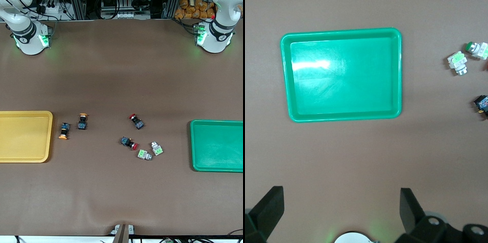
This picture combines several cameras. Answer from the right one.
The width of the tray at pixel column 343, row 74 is 33.9 centimeters.
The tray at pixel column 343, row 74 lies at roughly 58.7 centimeters from the camera.
